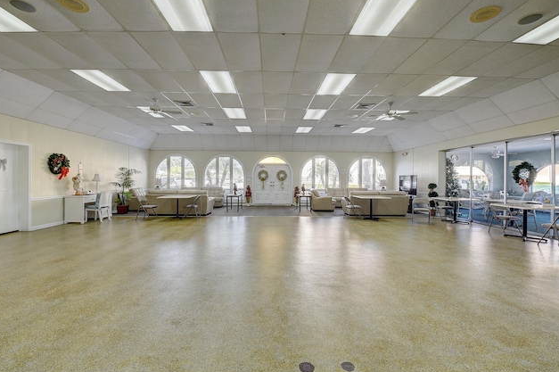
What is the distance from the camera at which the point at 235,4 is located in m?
2.98

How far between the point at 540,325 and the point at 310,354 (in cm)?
217

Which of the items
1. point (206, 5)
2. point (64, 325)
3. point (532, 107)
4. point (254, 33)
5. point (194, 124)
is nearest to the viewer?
point (64, 325)

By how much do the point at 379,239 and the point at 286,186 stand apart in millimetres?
7882

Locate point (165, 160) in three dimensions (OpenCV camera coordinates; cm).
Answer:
(-581, -132, 1275)

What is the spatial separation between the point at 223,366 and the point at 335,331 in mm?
968

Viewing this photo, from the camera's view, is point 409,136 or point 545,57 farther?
point 409,136

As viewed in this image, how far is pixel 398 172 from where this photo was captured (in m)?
12.5

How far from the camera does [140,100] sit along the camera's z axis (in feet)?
21.8

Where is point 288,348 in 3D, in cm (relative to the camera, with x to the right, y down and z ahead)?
(7, 125, 193)

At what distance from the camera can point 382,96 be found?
6277 millimetres

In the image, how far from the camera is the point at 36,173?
21.1 ft

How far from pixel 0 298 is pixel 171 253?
2.03 m

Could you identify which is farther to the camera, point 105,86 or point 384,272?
point 105,86

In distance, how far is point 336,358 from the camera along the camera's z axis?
72.2 inches

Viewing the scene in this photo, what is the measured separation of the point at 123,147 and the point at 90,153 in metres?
2.01

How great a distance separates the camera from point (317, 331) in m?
2.16

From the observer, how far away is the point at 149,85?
557 cm

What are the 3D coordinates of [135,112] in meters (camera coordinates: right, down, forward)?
(-4.58, -2.32, 7.94)

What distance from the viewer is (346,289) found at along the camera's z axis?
3.00 metres

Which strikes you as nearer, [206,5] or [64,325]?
[64,325]

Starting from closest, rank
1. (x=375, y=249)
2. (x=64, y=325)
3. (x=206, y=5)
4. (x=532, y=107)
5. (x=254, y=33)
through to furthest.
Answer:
(x=64, y=325) → (x=206, y=5) → (x=254, y=33) → (x=375, y=249) → (x=532, y=107)

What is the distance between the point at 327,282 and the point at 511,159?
7.15 m
